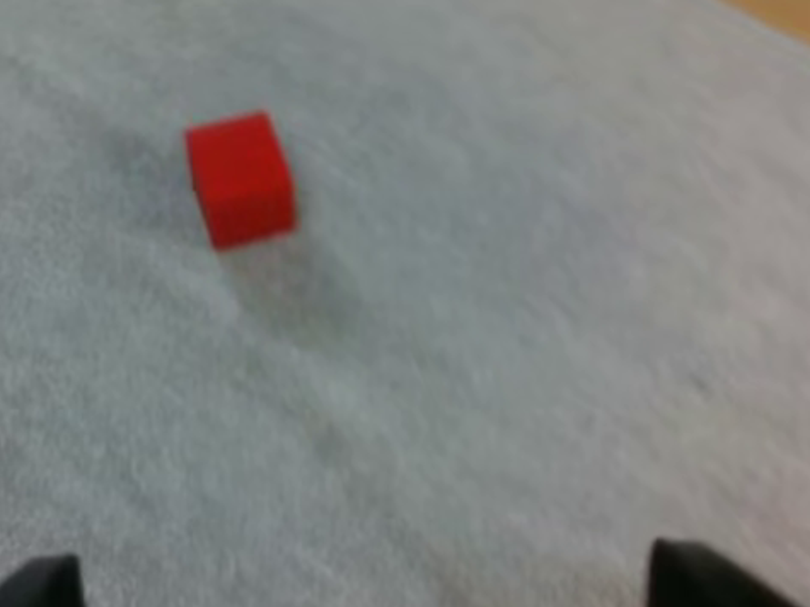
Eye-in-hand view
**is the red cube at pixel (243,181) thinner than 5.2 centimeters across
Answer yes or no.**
Yes.

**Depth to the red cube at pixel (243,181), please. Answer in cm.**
45.1 centimeters.

